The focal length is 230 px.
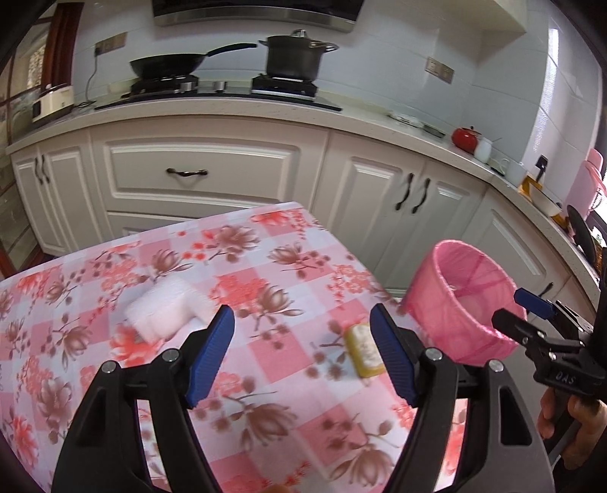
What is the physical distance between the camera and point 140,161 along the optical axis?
0.53 meters

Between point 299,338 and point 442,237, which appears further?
point 442,237

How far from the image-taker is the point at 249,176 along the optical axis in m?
0.60

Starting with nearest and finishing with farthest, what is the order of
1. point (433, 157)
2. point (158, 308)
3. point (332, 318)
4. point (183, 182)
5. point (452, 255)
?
1. point (158, 308)
2. point (332, 318)
3. point (452, 255)
4. point (433, 157)
5. point (183, 182)

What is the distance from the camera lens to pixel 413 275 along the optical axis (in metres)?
0.91

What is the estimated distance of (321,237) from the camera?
432mm

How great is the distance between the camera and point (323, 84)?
88.5 centimetres

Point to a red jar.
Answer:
[464, 138]

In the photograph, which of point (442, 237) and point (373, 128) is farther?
point (442, 237)

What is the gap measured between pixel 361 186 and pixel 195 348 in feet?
2.07

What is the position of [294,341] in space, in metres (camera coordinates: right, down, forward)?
(-0.009, 0.110, 0.264)

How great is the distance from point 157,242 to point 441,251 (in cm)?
50.9

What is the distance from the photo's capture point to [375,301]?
334mm

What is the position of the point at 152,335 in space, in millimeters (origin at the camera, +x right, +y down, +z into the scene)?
(-165, 95, 208)

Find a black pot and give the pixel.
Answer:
(294,57)

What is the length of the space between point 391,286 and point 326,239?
0.65 m

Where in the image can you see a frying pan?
[167, 68]

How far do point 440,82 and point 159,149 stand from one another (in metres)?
1.30

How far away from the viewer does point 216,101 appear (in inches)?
17.09

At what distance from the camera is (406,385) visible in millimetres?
68
